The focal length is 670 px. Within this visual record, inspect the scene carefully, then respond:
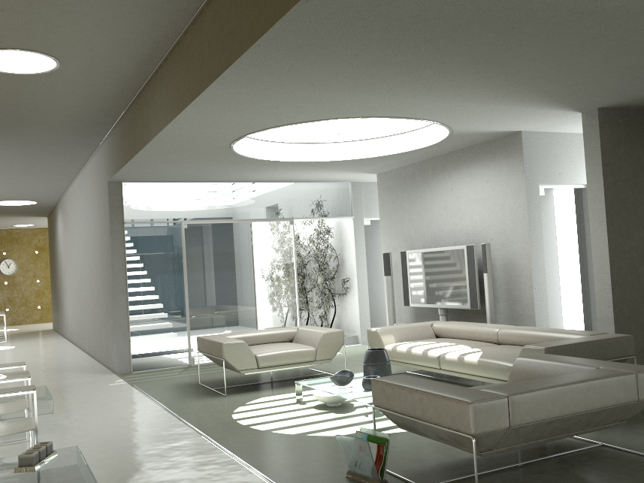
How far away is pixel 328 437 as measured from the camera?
511cm

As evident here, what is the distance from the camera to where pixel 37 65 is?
20.4 feet

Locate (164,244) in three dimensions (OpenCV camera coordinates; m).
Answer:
(-2.29, 0.04, 9.63)

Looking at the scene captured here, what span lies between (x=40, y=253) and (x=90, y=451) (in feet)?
63.7

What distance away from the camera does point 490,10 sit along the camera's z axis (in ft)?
12.5

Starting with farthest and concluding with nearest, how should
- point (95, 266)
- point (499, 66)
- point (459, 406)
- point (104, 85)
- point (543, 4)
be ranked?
point (95, 266) → point (104, 85) → point (499, 66) → point (543, 4) → point (459, 406)

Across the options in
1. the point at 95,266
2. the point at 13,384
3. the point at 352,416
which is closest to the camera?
the point at 352,416

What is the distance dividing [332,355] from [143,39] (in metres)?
4.00

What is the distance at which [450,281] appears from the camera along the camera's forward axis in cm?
840

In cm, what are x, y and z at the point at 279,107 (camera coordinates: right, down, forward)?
(-37, -115, 573)

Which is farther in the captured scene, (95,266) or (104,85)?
(95,266)

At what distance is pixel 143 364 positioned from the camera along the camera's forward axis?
9.39 metres

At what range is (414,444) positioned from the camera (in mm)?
4782

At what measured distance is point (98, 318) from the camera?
424 inches

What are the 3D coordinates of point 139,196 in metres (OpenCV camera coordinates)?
(-2.62, -0.65, 9.52)

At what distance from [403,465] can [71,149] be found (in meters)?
7.62

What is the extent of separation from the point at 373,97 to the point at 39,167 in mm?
7672

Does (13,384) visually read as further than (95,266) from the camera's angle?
No

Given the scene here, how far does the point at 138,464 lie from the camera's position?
4677 mm

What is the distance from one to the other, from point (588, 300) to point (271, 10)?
5.84m

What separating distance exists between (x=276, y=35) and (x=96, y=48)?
2.43m

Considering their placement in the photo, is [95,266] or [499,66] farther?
[95,266]

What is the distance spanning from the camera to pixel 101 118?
8136mm
